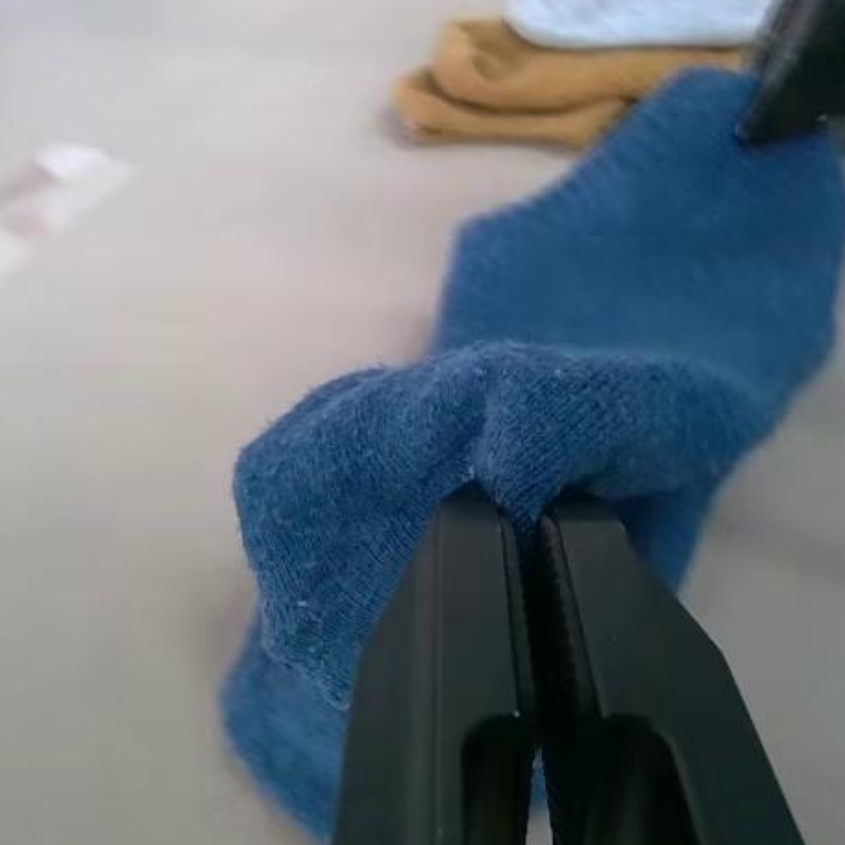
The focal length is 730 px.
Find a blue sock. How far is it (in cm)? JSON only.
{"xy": [636, 322], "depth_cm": 16.2}
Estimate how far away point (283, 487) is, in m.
0.11
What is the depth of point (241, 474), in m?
0.12
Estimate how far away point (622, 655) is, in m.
0.06
